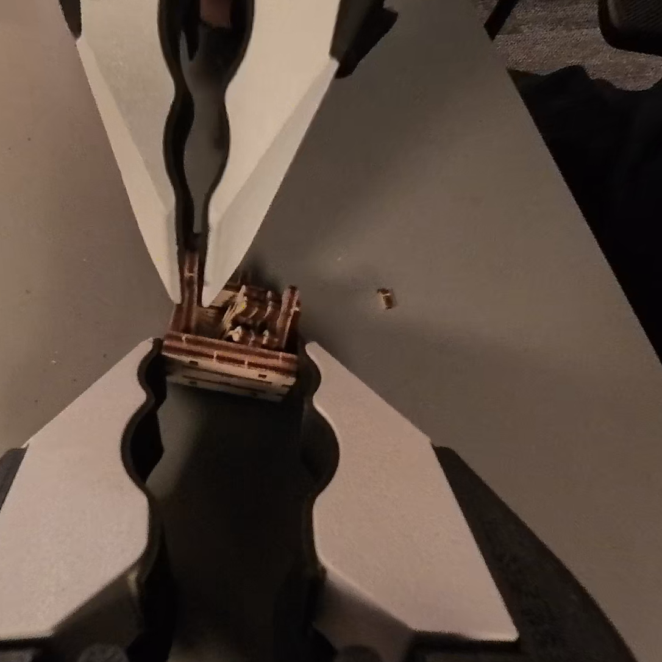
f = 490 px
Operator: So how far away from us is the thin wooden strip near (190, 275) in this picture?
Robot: 13.1 cm
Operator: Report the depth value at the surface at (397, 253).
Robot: 18.9 cm
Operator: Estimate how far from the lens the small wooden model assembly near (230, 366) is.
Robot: 12.2 cm
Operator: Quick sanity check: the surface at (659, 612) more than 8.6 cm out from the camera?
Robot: Yes
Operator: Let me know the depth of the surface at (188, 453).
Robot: 13.7 cm
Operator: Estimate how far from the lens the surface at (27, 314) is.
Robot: 13.9 cm
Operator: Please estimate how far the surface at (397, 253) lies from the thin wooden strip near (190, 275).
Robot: 8.5 cm
